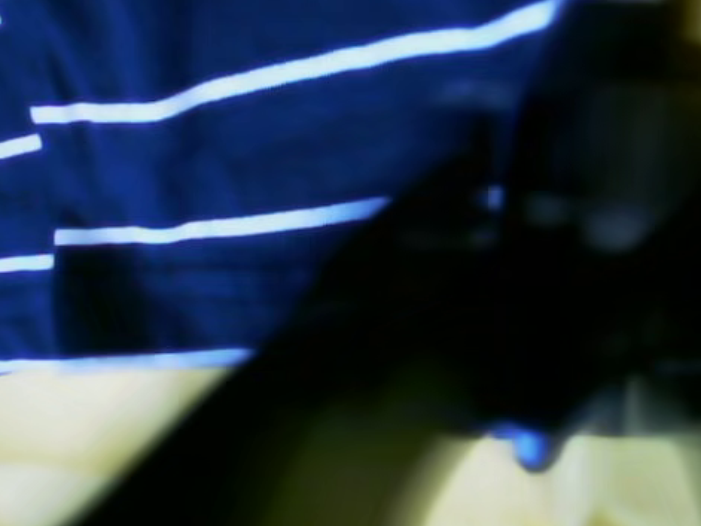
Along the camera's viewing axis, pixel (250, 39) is 146 mm out.
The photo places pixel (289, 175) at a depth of 158 mm.
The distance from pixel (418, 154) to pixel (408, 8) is 27 mm.
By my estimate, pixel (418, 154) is 137 mm from the camera.
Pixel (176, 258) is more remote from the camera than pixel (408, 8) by 69 mm.
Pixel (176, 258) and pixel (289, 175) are 40 mm apart.
